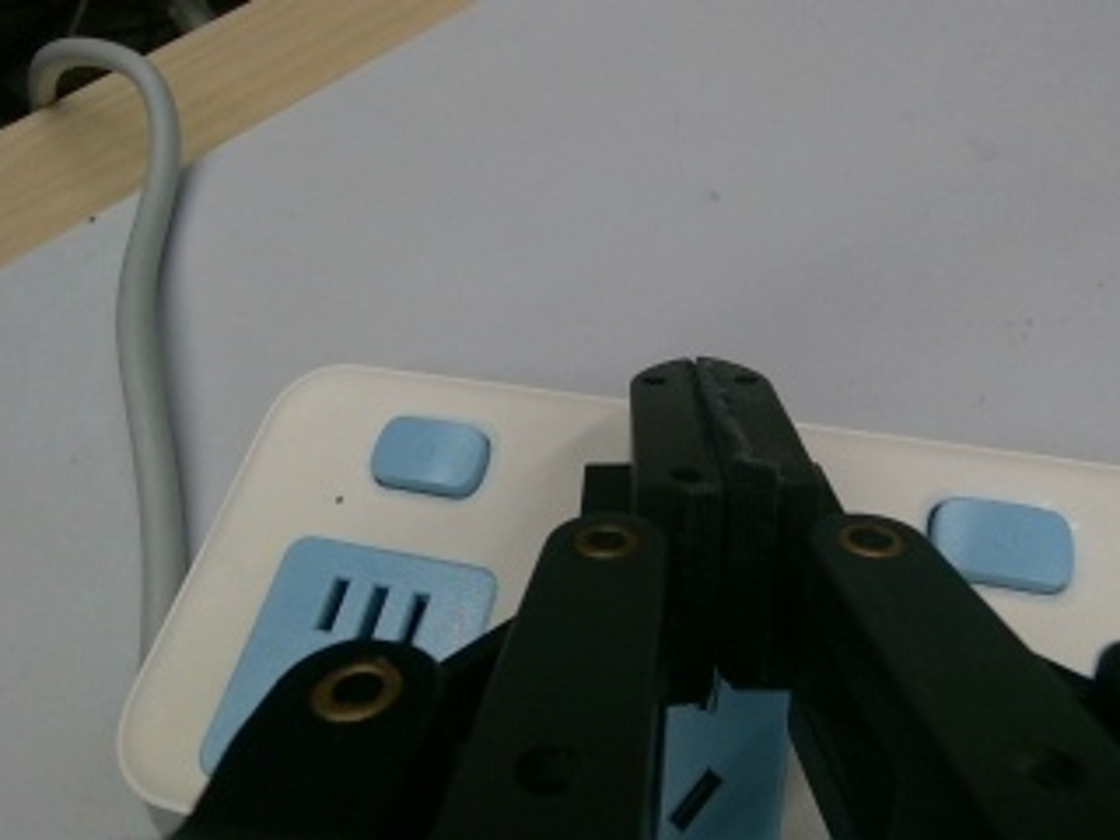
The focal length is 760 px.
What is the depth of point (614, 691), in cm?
5.4
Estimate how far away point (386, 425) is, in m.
0.121
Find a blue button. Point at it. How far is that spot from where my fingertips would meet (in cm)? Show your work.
Where the fingertips would meet: at (708, 434), depth: about 11.2 cm
Blue button: at (432, 453), depth: about 11.8 cm
Ahead = object depth - fingertip depth = 11.8 - 11.2 = 0.6 cm
Right of the fingertips: about -4.2 cm
Down from the fingertips: about 0.3 cm
Total distance = sqrt(ahead^2 + right^2 + down^2) = sqrt(0.6^2 + (-4.2)^2 + 0.3^2) = 4.3 cm
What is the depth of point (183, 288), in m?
0.183
